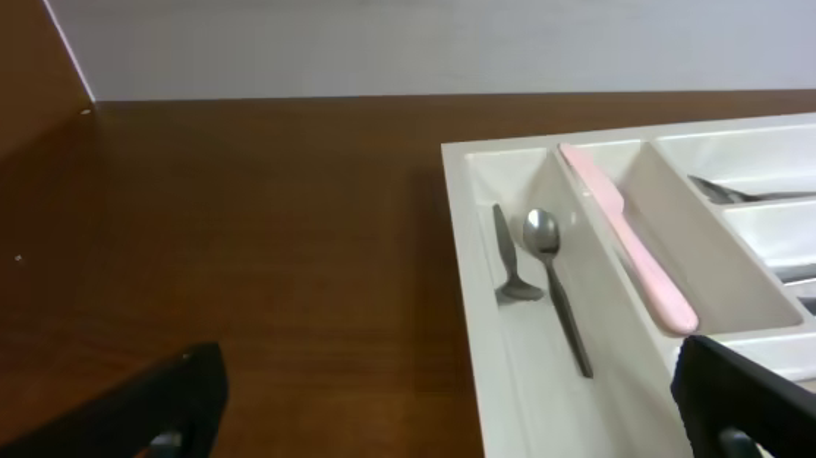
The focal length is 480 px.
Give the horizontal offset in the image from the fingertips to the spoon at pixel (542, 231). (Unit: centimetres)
It's 6.8 centimetres right.
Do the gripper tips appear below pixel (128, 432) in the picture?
No.
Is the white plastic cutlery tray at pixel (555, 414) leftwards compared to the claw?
No
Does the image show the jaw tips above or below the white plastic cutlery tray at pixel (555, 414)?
In the image, the jaw tips are above the white plastic cutlery tray at pixel (555, 414).
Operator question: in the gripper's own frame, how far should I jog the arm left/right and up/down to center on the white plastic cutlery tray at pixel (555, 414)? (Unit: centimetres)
Shift 5.5 centimetres right and 14.7 centimetres down.
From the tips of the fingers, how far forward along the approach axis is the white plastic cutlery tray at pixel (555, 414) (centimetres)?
Roughly 10.8 centimetres.
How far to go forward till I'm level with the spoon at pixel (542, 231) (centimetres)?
Around 25.0 centimetres to go.
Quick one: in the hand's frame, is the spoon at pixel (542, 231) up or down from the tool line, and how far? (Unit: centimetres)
Go 11.6 centimetres down.
